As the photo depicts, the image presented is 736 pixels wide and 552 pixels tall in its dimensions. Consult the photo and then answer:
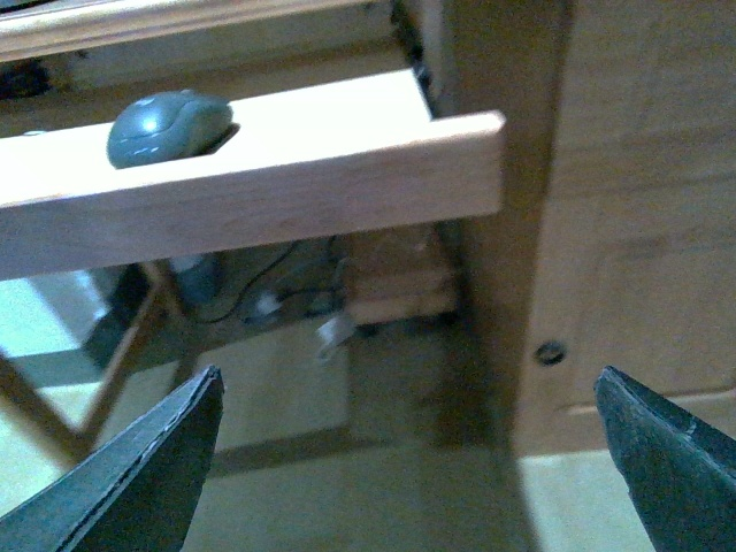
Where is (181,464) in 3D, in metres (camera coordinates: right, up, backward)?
(-0.034, -0.033, -0.081)

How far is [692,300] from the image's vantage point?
0.55m

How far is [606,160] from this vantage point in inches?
16.85

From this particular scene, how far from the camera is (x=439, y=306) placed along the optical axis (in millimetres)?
986

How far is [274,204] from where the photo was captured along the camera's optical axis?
0.763 ft

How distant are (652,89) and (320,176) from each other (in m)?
0.33

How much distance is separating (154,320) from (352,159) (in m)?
1.03

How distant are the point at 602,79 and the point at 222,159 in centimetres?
32.4

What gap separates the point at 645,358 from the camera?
2.030ft

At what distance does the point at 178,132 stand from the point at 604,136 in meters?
0.36

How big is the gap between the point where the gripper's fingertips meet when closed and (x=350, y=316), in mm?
891

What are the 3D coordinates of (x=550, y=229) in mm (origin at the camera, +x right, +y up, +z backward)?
(192, 55, -482)

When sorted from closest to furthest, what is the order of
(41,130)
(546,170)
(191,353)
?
(41,130) < (546,170) < (191,353)

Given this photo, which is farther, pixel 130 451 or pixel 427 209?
pixel 427 209

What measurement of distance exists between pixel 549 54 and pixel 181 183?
1.109ft

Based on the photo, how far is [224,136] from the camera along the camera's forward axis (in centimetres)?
30.4

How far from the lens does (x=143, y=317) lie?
1.06 meters

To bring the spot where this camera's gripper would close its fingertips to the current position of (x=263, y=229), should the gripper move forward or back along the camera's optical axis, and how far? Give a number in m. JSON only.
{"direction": "forward", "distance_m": 0.142}

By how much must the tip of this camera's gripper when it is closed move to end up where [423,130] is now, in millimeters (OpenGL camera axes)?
(18, 94, -115)

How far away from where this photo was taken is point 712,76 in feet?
1.24

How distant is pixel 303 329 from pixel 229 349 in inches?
6.83

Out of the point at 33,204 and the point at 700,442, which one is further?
the point at 33,204

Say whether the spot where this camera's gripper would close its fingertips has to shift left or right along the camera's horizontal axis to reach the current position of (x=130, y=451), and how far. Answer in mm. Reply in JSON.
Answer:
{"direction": "left", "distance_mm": 46}

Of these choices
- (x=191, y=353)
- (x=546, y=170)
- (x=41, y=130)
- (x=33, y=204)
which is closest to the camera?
(x=33, y=204)

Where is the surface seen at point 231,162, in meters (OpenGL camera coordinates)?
(-0.068, 0.059, -0.226)

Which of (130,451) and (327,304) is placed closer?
(130,451)

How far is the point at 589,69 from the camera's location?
1.222 ft
